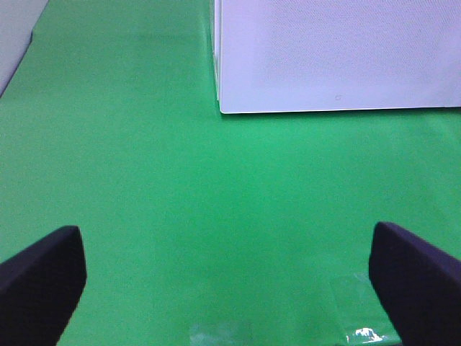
How much more must the gripper move forward for its fingers to be level with the microwave at (338, 65)? I need it in inches.
=> About 15.6 in.
pointing at the shiny scrap at (360, 335): required horizontal and vertical move
I need it in inches.
=> Right: 5.1 in, down: 8.3 in.
lateral/vertical alignment correction for the microwave at (338, 65)
I need it in inches.
=> Right: 6.1 in, up: 0.7 in.
How far forward until the jaws are level with the shiny scrap at (360, 335)? I need it in inches.
=> About 6.2 in.
